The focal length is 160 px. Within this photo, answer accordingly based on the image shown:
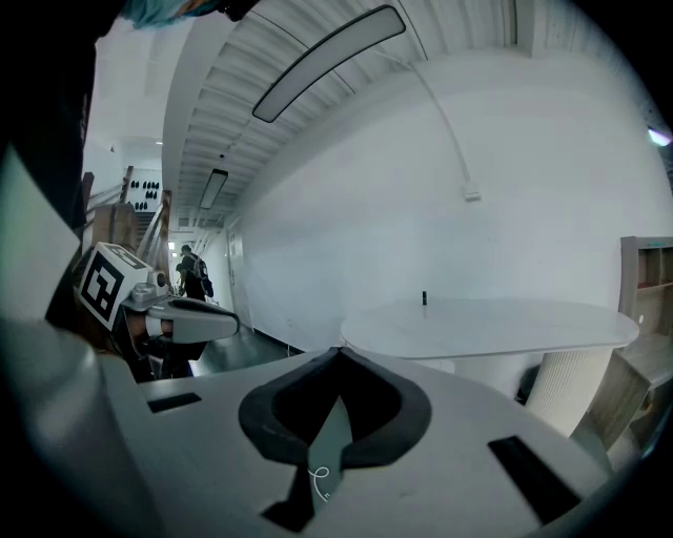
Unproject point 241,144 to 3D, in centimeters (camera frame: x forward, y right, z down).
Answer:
(149.8, -119.4, -154.3)

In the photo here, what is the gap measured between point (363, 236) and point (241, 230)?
8.116 feet

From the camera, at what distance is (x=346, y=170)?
44.61 inches

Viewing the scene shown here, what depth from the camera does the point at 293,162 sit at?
154.4cm

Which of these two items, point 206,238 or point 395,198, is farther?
point 206,238

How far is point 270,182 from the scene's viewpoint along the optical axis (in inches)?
73.16

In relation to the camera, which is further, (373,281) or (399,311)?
(373,281)

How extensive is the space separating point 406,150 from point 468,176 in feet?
1.38

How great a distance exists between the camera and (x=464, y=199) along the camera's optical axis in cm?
68.3

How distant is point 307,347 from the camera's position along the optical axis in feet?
5.11

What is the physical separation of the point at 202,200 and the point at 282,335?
250.7cm

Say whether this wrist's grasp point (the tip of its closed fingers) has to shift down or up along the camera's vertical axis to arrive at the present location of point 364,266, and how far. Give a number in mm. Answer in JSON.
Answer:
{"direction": "up", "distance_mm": 64}

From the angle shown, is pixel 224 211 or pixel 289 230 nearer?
pixel 289 230

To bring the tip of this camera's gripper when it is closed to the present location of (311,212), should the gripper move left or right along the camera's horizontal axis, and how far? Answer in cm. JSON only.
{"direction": "left", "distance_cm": 22.5}

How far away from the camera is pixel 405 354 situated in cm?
37.2

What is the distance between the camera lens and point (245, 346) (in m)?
2.02

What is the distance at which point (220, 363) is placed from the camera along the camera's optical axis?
60.97 inches

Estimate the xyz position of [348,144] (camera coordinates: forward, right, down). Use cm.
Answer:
(110.4, 9.3, -101.3)

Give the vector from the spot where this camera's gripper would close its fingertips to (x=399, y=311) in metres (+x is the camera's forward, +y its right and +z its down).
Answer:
(0.631, 0.312, 0.162)

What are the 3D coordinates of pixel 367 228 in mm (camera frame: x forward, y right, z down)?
(1063, 209, -272)

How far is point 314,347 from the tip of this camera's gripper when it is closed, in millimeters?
1576

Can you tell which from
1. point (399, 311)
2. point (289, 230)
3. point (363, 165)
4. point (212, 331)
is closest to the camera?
point (212, 331)

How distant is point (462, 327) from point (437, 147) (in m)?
0.99

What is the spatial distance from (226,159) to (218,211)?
154.7 cm

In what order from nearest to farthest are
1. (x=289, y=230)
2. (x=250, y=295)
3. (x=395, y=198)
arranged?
1. (x=395, y=198)
2. (x=289, y=230)
3. (x=250, y=295)

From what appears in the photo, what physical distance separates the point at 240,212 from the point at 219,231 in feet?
5.60

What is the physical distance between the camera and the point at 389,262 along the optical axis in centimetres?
98.3
